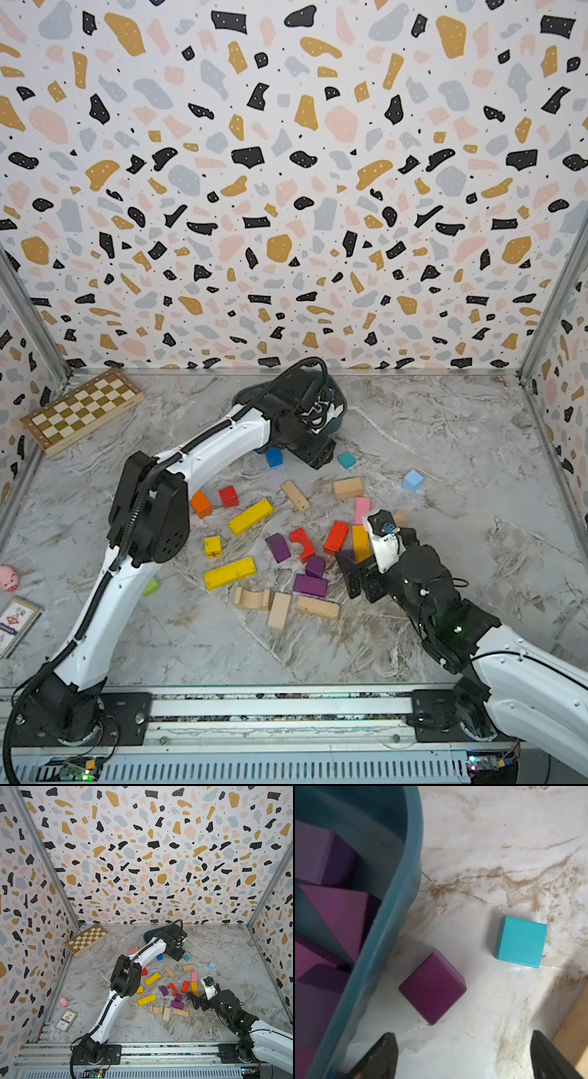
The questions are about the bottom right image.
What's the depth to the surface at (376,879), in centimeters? approx. 14.2 centimeters
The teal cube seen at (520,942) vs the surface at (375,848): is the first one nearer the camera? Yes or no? yes
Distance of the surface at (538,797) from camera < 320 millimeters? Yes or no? yes
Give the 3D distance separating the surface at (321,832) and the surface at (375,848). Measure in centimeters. approx. 3.5 centimeters
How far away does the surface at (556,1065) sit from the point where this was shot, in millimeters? approx. 66 millimeters
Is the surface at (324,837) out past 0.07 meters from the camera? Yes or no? yes
